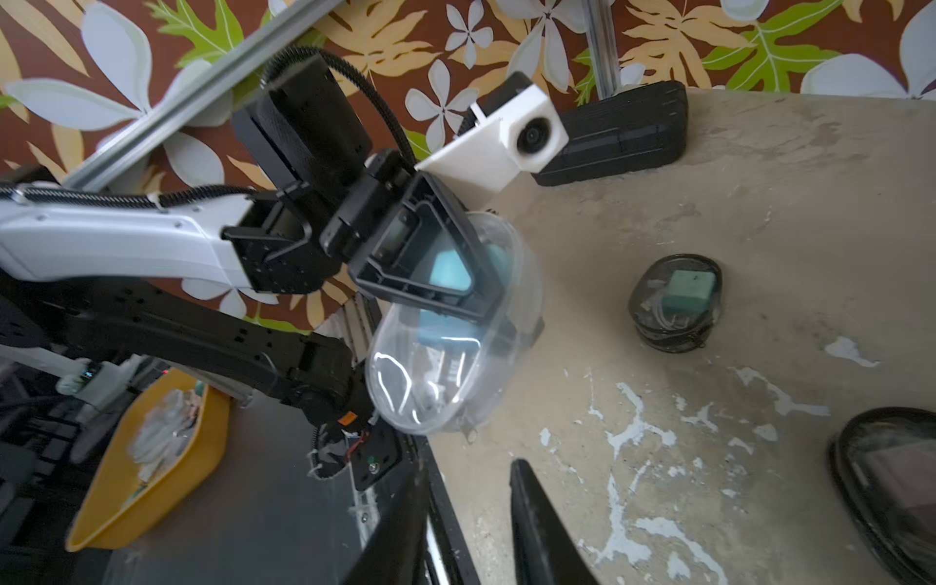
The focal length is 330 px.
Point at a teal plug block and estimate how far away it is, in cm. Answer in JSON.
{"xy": [687, 297], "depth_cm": 34.7}
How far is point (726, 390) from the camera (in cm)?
30.8
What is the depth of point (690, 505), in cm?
27.4
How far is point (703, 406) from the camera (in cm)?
31.0
